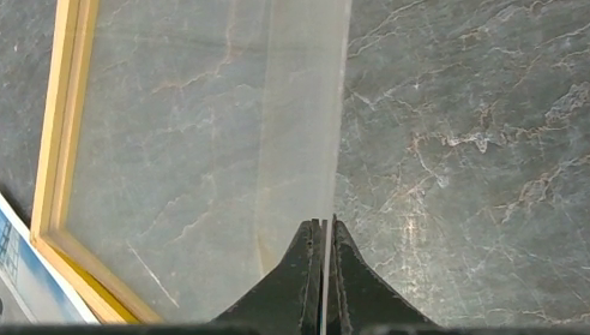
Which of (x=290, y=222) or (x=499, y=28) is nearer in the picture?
(x=499, y=28)

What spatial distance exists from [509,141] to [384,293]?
0.151 meters

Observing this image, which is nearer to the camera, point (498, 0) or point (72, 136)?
point (498, 0)

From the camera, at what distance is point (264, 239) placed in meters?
0.311

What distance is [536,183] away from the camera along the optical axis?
0.211 meters

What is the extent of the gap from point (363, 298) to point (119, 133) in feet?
1.111

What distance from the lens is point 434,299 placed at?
245 mm

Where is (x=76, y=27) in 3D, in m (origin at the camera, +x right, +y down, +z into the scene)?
(-0.161, -0.103, 0.394)

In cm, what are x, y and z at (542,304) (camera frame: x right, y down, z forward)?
(10.6, 5.8, 21.3)

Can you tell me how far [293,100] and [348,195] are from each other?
0.061m

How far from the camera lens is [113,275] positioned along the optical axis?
41.4 cm

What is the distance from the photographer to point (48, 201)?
0.439 meters

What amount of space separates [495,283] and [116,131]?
0.289m

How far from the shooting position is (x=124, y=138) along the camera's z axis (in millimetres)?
389

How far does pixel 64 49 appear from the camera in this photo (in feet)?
1.297

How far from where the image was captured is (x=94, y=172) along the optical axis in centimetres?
41.8

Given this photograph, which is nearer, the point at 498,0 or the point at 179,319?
the point at 498,0

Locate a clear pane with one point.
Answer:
[218, 99]
